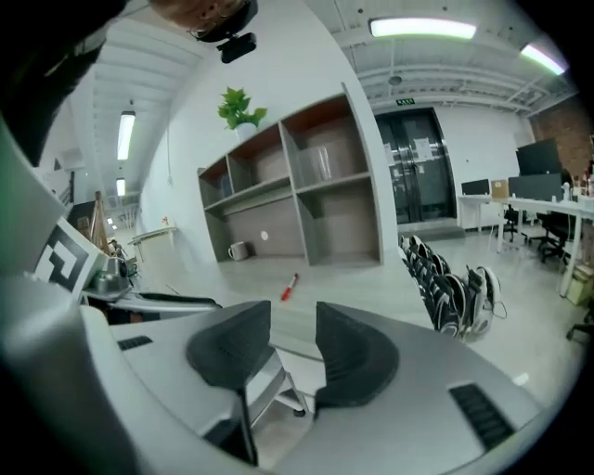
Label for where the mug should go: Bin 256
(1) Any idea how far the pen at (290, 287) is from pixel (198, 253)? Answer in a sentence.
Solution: The direct distance between the pen at (290, 287) and pixel (198, 253) works out to 1278 millimetres.
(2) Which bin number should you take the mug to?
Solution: Bin 256
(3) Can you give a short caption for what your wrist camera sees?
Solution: Gripper facing a desk in an office
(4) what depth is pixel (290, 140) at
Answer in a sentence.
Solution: As far as I can tell, pixel (290, 140) is 484 millimetres from the camera.
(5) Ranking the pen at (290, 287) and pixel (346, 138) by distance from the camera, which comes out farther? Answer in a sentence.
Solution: Measured from the camera, the farther of the pen at (290, 287) and pixel (346, 138) is pixel (346, 138).
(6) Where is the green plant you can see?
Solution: On top of the shelf unit
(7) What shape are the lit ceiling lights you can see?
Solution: They are long, narrow rectangles.
